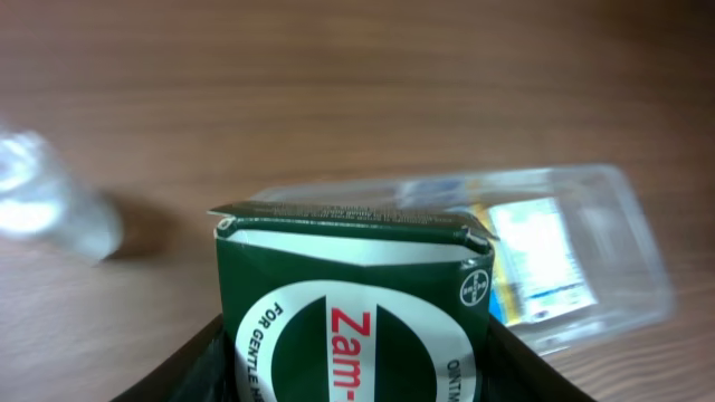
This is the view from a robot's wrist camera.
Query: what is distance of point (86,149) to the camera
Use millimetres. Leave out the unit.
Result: 294
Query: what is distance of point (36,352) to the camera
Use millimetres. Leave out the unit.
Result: 243
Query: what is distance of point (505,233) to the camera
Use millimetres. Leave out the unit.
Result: 325
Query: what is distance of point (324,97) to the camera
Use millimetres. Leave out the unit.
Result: 373
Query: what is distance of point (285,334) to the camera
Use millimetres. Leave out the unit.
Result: 74
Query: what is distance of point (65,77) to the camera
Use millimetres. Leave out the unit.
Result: 308
